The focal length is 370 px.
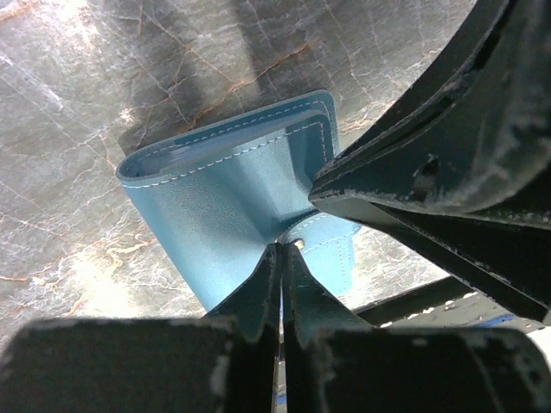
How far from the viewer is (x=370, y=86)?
0.14 meters

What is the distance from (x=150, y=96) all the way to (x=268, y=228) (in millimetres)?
63

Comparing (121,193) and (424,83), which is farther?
(121,193)

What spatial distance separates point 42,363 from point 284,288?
7.3cm

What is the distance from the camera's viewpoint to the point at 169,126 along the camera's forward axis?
128 mm

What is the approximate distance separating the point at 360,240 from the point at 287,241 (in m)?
0.06

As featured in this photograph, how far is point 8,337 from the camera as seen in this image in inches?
7.00

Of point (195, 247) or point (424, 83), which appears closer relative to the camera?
point (424, 83)

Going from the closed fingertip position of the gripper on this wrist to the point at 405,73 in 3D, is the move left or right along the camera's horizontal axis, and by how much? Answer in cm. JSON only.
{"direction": "right", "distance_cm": 4.6}

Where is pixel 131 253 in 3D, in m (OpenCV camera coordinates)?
(-0.062, 0.020, 0.162)

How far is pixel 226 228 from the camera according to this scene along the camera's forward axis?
140 mm

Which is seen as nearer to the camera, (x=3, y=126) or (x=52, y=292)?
(x=3, y=126)

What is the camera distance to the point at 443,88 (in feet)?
0.22

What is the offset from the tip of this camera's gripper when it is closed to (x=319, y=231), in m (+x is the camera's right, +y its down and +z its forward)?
(0.016, -0.009, 0.006)

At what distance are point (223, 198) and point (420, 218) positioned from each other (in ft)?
0.22

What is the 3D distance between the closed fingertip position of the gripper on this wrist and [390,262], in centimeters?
9.4

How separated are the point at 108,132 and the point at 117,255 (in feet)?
0.20

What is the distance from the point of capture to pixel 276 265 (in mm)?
120

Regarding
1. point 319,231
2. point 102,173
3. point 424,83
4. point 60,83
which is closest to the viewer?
point 424,83

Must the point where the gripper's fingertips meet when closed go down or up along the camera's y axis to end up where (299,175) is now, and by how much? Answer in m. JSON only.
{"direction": "up", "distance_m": 0.030}

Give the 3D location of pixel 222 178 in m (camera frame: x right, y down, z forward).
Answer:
(-0.018, -0.009, 0.126)

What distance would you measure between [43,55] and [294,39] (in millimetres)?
73

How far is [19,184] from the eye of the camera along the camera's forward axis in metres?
0.13

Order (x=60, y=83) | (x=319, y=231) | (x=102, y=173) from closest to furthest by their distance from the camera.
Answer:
(x=60, y=83) < (x=102, y=173) < (x=319, y=231)

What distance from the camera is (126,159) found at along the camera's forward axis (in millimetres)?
124

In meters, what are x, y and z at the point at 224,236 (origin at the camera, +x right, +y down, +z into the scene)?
(-0.019, 0.011, 0.142)

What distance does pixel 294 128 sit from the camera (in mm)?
125
